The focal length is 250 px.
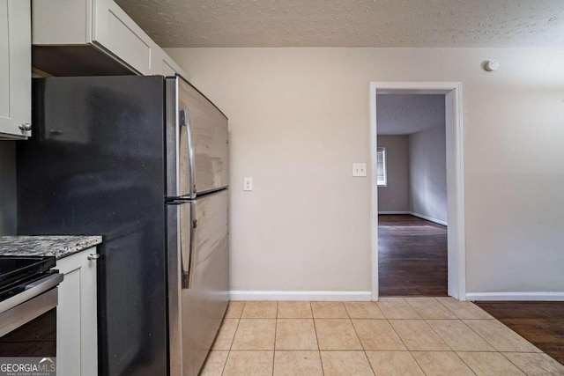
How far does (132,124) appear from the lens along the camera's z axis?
119 centimetres

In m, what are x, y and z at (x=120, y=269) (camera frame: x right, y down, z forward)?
(-0.77, 0.38, 1.18)

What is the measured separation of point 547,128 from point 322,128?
2.10m

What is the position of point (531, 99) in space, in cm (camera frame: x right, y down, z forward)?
(233, -82, 233)

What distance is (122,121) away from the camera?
119 centimetres

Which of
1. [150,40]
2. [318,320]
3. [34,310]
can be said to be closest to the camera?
[34,310]

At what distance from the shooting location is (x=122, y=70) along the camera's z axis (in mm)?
1494

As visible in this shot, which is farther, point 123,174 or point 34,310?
point 123,174

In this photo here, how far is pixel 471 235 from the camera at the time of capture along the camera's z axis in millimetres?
2332

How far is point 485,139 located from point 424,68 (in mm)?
877

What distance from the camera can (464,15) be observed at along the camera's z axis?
73.2 inches

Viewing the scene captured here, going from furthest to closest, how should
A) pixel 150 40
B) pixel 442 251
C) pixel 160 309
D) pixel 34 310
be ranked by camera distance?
1. pixel 442 251
2. pixel 150 40
3. pixel 160 309
4. pixel 34 310

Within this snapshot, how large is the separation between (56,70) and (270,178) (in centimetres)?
163

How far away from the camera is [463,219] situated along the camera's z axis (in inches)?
91.4

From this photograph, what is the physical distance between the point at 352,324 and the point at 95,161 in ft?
6.65

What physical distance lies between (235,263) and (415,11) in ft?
8.19

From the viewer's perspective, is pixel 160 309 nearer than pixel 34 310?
No

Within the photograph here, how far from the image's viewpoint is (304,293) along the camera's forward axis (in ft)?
7.65

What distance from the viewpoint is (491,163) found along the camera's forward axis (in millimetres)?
2330

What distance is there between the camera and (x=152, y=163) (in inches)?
46.4

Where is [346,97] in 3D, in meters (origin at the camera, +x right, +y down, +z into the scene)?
(0.60, -0.85, 2.33)

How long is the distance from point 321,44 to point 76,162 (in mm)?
2074

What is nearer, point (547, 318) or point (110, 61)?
point (110, 61)
